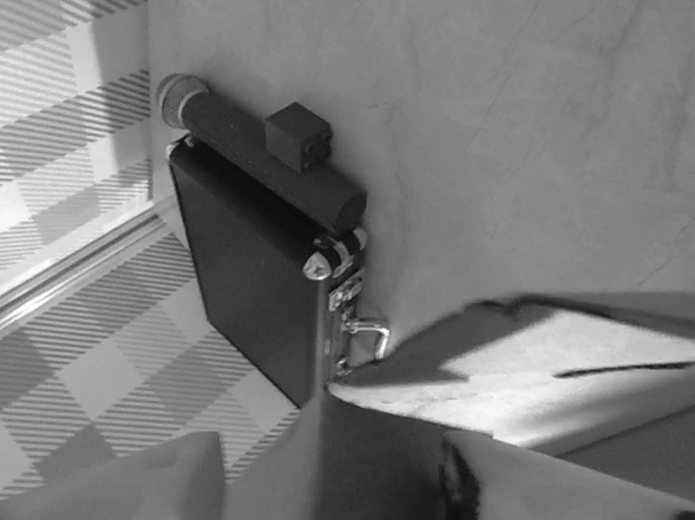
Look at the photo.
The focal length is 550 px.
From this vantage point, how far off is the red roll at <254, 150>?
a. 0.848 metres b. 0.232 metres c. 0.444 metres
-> c.
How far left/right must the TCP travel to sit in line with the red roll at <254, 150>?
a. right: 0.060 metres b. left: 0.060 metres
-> b.
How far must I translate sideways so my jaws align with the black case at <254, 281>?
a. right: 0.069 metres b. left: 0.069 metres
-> b.
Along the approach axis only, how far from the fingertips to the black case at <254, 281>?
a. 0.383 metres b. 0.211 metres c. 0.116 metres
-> a.
